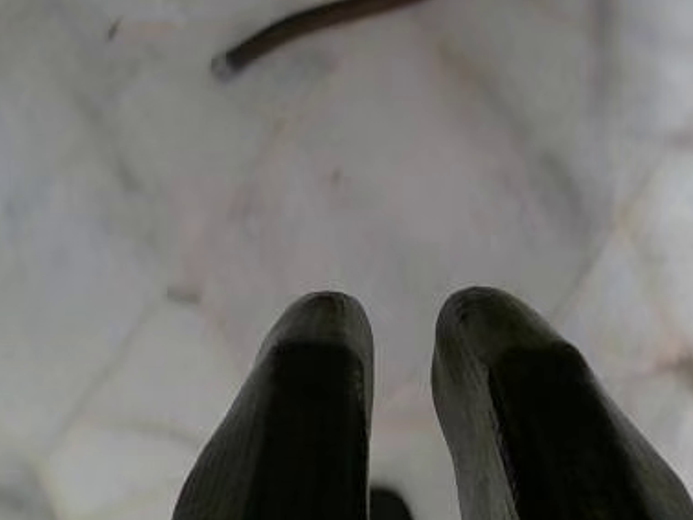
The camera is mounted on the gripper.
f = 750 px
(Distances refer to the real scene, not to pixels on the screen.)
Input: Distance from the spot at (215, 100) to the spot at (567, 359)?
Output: About 70.2 cm.
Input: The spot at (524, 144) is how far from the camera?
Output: The camera is 71.4 cm from the spot at (524, 144).
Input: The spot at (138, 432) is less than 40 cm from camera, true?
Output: No
